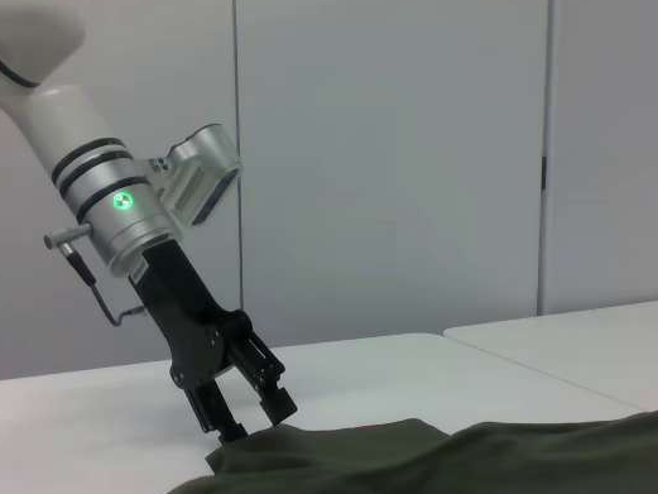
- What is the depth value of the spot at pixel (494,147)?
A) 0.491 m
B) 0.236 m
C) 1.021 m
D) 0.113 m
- C)
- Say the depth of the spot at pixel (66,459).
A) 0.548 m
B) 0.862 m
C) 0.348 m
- A)
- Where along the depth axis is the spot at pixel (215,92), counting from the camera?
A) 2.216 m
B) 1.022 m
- B)
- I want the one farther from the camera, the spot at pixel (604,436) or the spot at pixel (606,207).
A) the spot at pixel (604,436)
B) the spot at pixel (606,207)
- B)
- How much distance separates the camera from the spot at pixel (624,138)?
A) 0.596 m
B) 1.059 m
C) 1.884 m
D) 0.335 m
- B)
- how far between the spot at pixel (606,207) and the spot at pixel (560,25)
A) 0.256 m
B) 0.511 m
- A)
